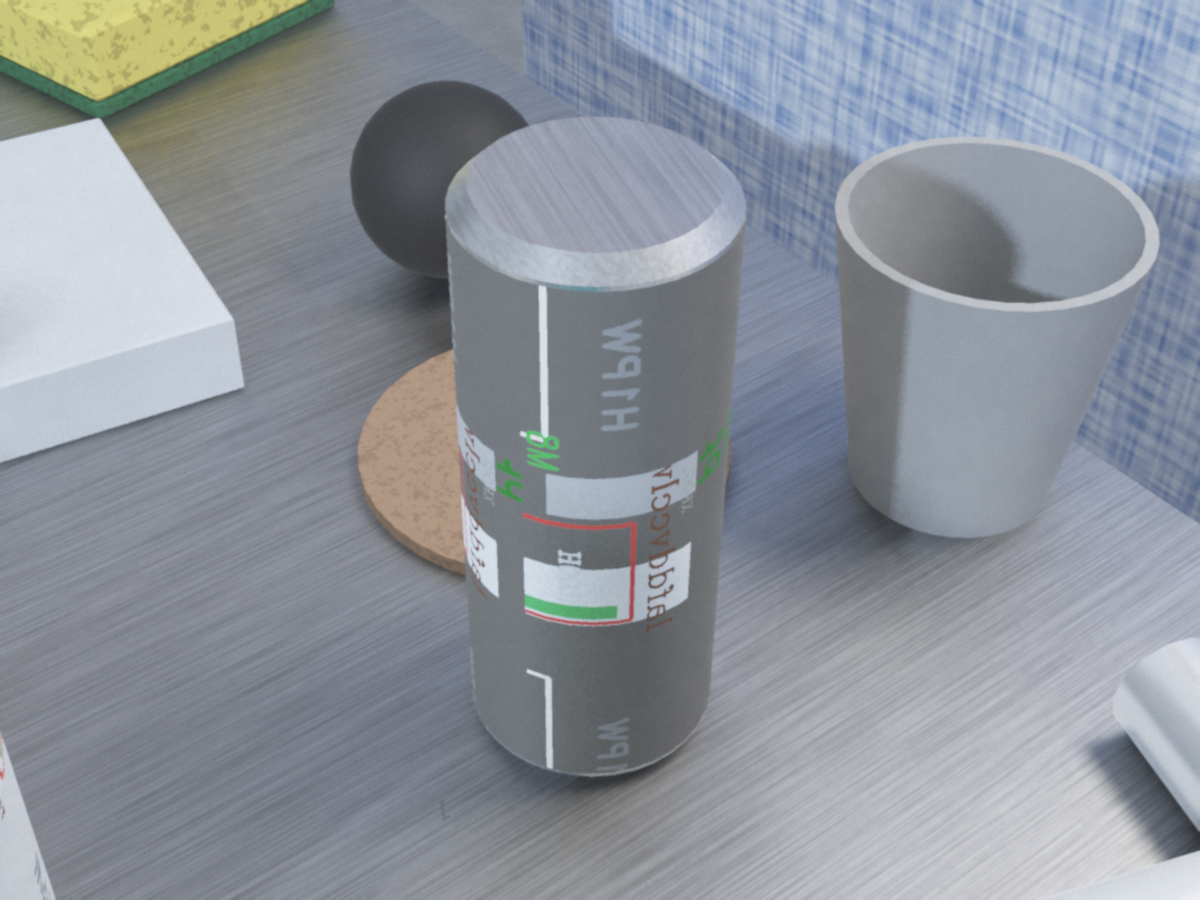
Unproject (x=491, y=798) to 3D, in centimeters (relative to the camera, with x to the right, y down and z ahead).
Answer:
(-2.3, 7.4, 36.6)

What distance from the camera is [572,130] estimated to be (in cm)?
31.5

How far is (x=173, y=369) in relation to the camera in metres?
0.46

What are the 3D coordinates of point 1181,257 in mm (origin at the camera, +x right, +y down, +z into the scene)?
(214, -71, 634)

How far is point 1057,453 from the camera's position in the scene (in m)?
0.42

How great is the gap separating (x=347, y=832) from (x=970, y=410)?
0.549ft

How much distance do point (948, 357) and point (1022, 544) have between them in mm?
67

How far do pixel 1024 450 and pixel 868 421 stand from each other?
38 millimetres

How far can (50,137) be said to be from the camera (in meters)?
0.53

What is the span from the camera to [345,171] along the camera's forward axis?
55.8cm

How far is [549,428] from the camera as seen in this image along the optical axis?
0.30 meters

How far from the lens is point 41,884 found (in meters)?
0.31

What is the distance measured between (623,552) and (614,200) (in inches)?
2.67

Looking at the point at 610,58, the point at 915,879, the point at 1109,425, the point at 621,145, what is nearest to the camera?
the point at 621,145

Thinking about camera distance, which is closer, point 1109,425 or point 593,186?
point 593,186

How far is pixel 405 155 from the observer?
18.66 inches

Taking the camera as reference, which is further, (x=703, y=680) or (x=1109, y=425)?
(x=1109, y=425)
